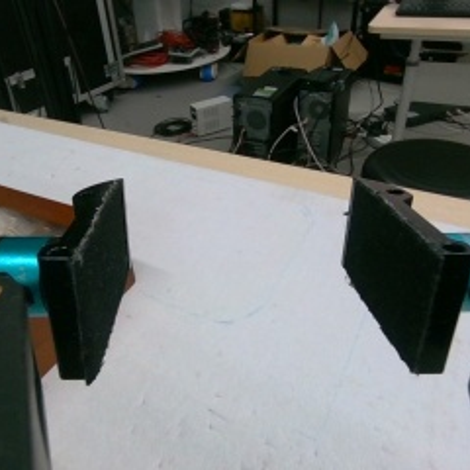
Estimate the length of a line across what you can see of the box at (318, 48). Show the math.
Real span ≈ 67.4 cm
Endpoints: (248, 53), (361, 46)
Span in the image = √((361 - 248)² + (53 - 46)²) = 113 px
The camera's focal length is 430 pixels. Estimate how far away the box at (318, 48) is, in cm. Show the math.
Distance = focal length × real span / span in the image = 430 × 67.4 / 113 = 256.5 cm
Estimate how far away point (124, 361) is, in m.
0.297
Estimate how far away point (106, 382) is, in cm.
28.5
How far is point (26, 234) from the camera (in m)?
0.343
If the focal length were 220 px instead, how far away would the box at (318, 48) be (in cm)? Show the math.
Distance = focal length × real span / span in the image = 220 × 67.4 / 113 = 131.2 cm
